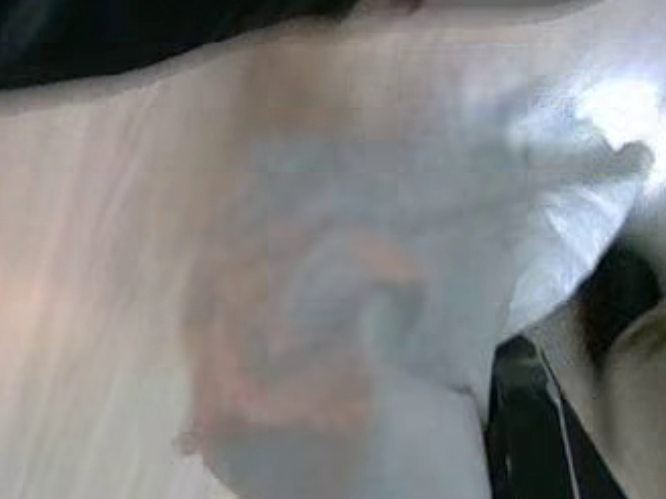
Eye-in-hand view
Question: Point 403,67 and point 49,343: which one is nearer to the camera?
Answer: point 403,67

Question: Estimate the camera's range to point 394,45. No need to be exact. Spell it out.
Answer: six hundred six millimetres

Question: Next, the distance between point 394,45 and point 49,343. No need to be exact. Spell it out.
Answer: three hundred seventy-five millimetres

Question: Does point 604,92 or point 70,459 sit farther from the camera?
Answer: point 70,459

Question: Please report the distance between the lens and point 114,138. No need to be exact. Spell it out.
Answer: six hundred fifty-eight millimetres

